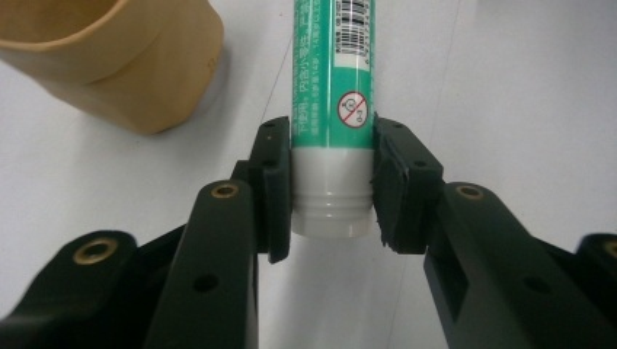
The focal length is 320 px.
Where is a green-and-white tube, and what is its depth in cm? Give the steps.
Location: (335, 23)
Opposite edges: (293, 118), (371, 118)
Size in pixels = 371 - 293 = 78 px
Actual size ≈ 2.1 cm
Depth = focal length · actual size / size in pixels = 320 · 2.1 / 78 = 8.6 cm
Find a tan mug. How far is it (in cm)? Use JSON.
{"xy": [121, 54], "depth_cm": 10.4}
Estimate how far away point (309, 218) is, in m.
0.083
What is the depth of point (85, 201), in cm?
15.7
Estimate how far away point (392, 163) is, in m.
0.075
